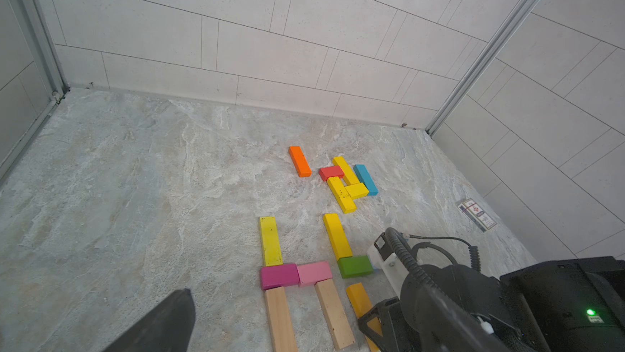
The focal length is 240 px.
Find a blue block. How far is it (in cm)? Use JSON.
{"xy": [360, 170], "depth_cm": 61.8}
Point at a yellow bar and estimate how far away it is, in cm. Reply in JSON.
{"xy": [267, 222], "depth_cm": 43.1}
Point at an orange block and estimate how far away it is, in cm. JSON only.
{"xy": [303, 168], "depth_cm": 55.7}
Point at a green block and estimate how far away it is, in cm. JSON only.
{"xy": [355, 265], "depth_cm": 43.2}
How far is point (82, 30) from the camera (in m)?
0.495
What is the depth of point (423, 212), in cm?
60.1
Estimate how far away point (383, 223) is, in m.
0.535
